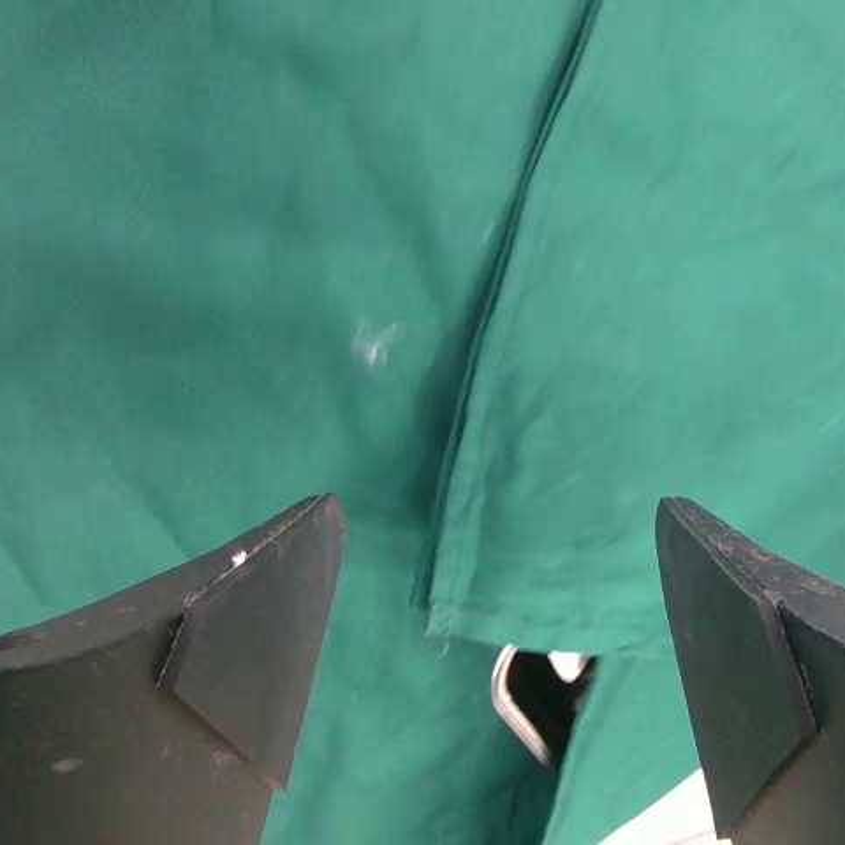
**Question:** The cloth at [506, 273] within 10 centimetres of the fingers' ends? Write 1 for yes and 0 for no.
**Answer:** 1

